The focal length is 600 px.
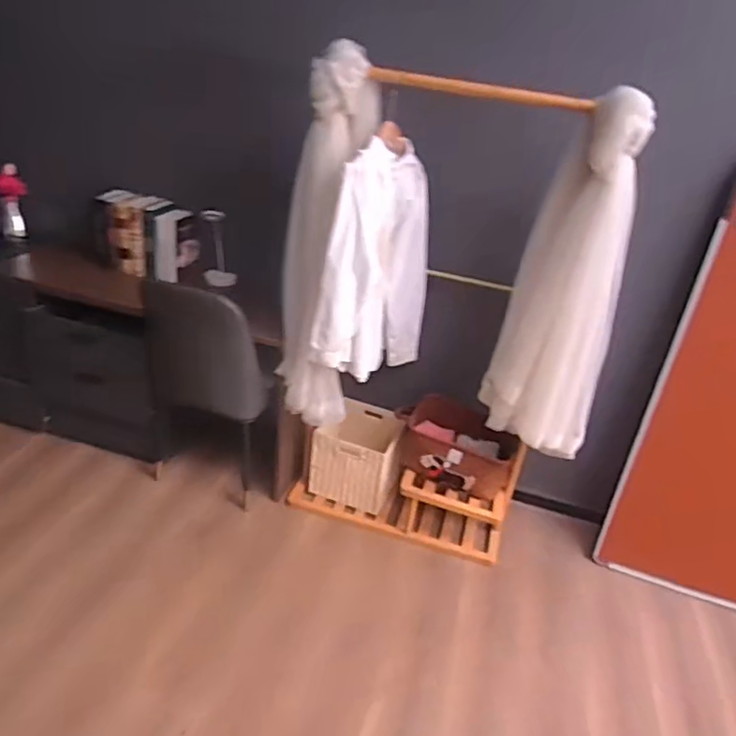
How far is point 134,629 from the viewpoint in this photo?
1735 millimetres

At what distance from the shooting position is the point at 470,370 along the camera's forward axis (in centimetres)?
214.5

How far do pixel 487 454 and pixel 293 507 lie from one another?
746 millimetres

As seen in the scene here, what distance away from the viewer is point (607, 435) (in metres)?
2.020

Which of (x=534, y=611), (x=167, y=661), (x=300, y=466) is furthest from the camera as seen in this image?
(x=300, y=466)

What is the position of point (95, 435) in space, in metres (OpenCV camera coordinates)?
(-1.101, 0.274, 2.402)

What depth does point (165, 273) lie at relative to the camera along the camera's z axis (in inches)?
88.73

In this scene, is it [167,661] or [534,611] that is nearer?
[167,661]

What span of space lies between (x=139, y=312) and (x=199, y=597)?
950 millimetres

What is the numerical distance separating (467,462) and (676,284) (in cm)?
90.0

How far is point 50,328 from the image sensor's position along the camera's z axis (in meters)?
2.164

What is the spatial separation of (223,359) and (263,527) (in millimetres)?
611

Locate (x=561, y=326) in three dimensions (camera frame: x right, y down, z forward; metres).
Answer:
(0.550, -0.119, 1.694)

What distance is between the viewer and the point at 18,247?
7.985ft

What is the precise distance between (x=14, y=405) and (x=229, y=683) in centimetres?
142.9

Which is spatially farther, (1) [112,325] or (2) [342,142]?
(1) [112,325]

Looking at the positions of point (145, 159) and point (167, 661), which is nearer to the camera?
point (167, 661)

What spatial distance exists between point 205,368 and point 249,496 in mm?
526

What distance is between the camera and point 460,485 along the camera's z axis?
2.093 meters

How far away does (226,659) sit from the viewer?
168.5 cm

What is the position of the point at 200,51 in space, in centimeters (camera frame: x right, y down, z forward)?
(-60.8, -115.2, 216.4)

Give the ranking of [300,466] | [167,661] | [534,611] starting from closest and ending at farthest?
[167,661], [534,611], [300,466]

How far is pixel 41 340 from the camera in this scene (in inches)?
86.05
